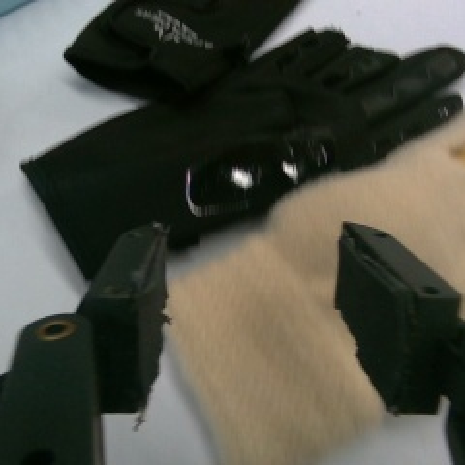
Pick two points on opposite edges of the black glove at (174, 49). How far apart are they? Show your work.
Physical size ≈ 10.1 cm
Edges: (68, 49), (254, 49)
Size in pixels = 254 - 68 = 186 px
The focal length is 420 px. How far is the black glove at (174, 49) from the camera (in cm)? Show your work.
Distance = focal length × physical size / size in pixels = 420 × 10.1 / 186 = 22.8 cm
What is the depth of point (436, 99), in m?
0.205
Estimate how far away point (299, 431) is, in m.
0.128
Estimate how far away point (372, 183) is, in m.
0.155
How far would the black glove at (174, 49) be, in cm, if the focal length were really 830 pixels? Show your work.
Distance = focal length × physical size / size in pixels = 830 × 10.1 / 186 = 45.1 cm
